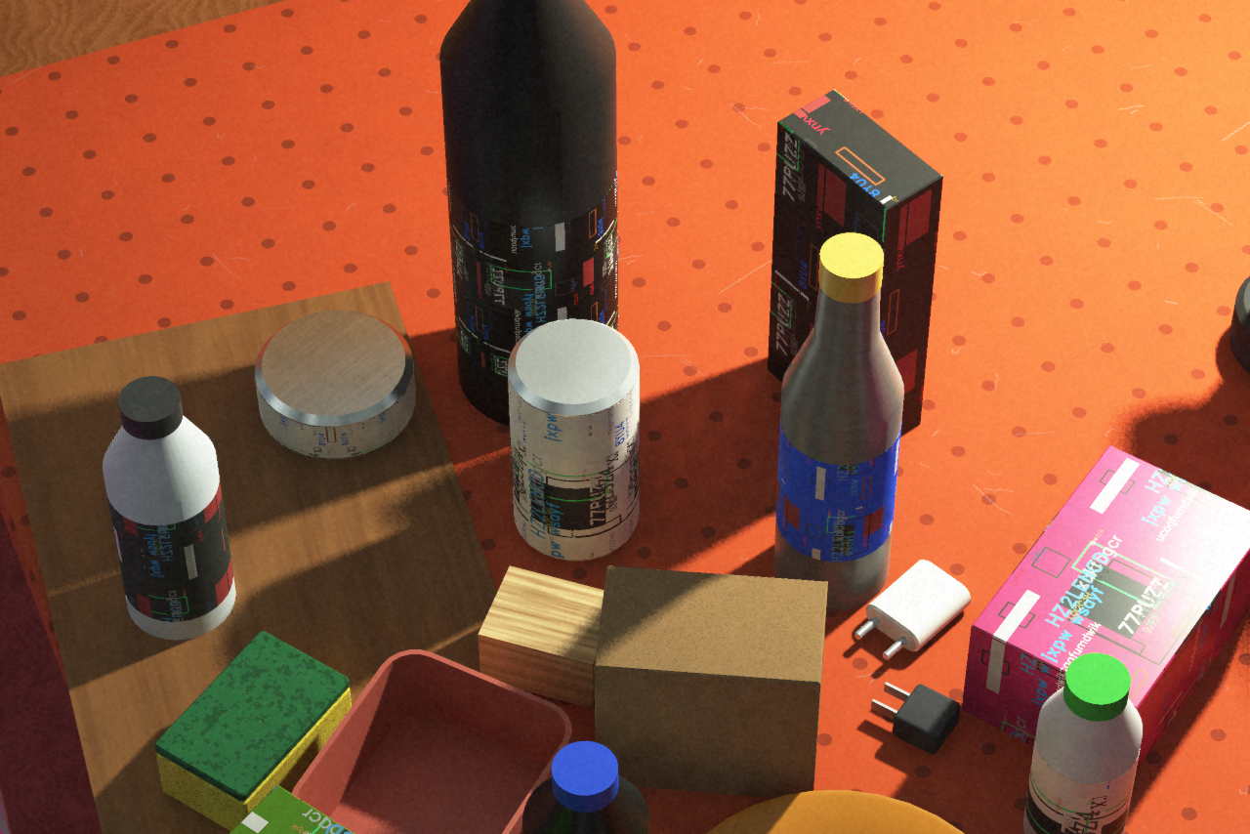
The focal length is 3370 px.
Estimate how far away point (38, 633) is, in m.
2.383
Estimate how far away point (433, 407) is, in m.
1.831
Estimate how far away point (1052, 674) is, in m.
1.633
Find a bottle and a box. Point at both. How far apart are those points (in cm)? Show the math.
Bottle: at (840, 435), depth ≈ 163.7 cm
Box: at (1115, 596), depth ≈ 165.7 cm
Gap in the image plane ≈ 15.8 cm
Depth gap = 165.7 - 163.7 = 2.0 cm
Total distance = √(gap in the image plane² + depth gap²) = √(15.8² + 2.0²) = 15.9 cm
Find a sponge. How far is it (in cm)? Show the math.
Position in the image: (251, 730)
Edge pixels: (187, 805), (321, 663)
Size in pixels = √((321 - 187)² + (805 - 663)²) = 195 px
True size ≈ 9.5 cm
Depth = focal length × true size / size in pixels = 3370 × 9.5 / 195 = 164.2 cm
